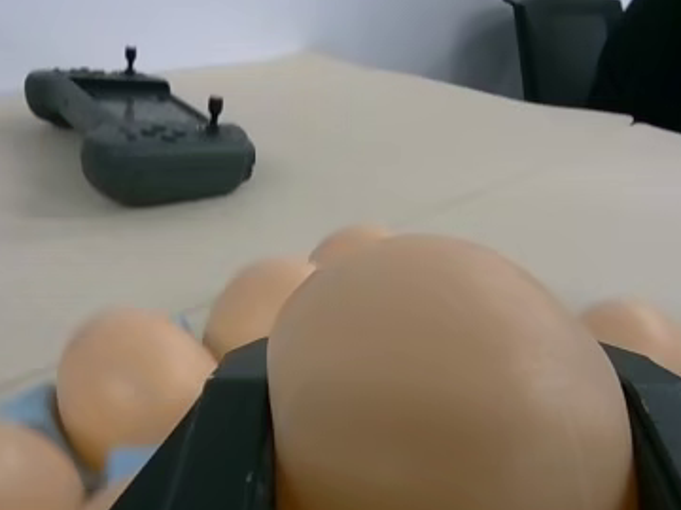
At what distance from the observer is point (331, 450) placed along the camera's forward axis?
0.069 metres

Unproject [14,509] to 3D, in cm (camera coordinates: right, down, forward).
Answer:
(-6.6, 5.2, 15.0)

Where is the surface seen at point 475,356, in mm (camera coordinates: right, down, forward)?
(13, 10, 69)

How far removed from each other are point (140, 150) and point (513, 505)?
1.264 feet

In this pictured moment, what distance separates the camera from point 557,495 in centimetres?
6.4

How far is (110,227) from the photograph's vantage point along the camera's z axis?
41.2 centimetres

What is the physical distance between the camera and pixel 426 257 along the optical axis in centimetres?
7.8

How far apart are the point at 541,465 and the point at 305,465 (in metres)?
0.022

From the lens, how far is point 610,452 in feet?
0.221

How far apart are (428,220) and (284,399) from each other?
378mm

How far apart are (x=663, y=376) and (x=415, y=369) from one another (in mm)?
30

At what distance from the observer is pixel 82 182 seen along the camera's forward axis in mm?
477

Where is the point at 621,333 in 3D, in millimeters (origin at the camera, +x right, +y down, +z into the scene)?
(86, 24, 223)

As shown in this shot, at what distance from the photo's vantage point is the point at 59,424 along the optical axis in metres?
0.197

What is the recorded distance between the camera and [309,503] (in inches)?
2.73

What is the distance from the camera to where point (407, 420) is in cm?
6.7
